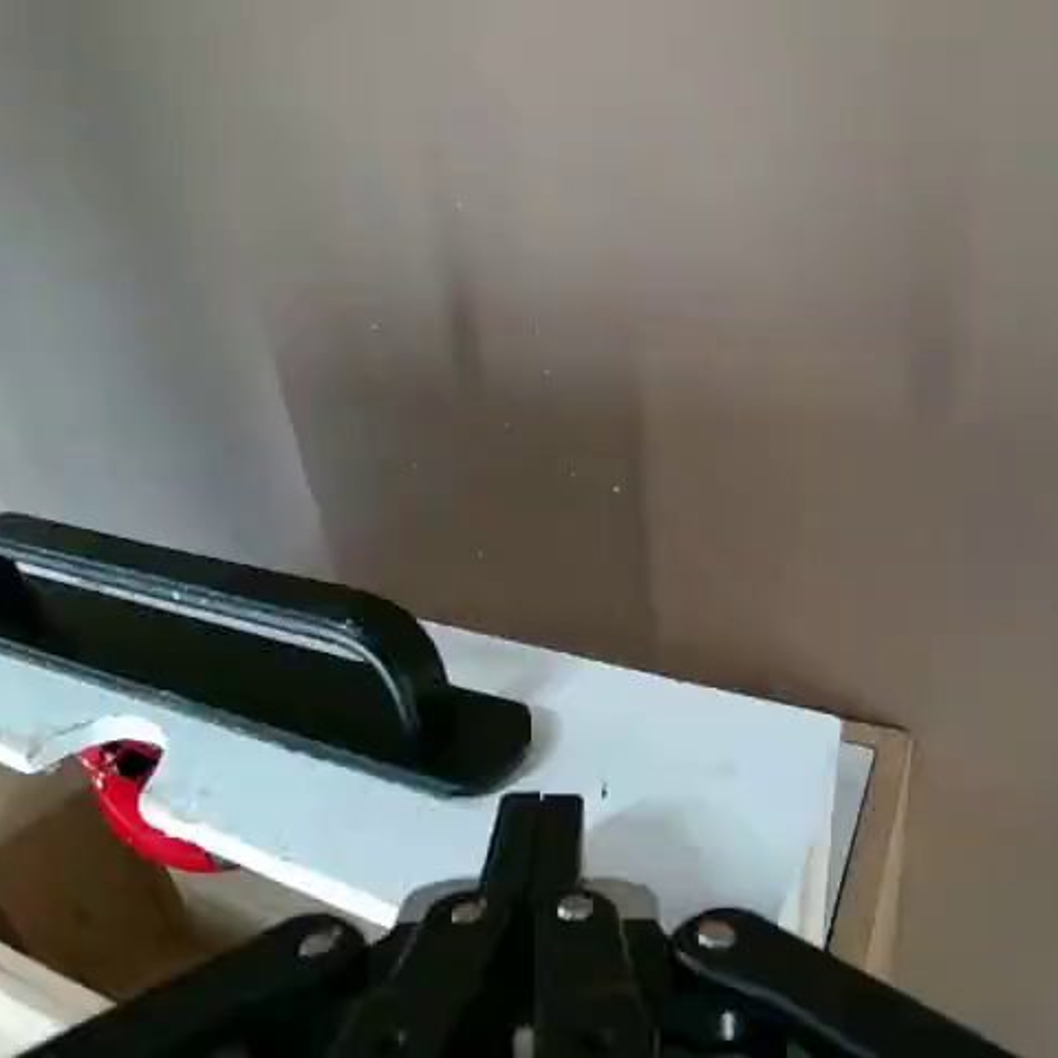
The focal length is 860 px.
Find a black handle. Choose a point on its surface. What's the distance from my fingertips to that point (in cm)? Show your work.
Where the fingertips would meet: pixel (548, 831), depth ≈ 15.6 cm
Black handle: pixel (197, 640), depth ≈ 22.1 cm
Forward = object depth − fingertip depth = 22.1 − 15.6 = 6.5 cm
Right of the fingertips ≈ -9.5 cm
Down from the fingertips ≈ -2.7 cm
Straight-line distance = √(forward² + right² + down²) = √(6.5² + (-9.5)² + (-2.7)²) = 11.8 cm
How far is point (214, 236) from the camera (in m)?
0.357
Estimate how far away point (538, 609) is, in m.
0.383
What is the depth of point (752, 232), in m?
0.261
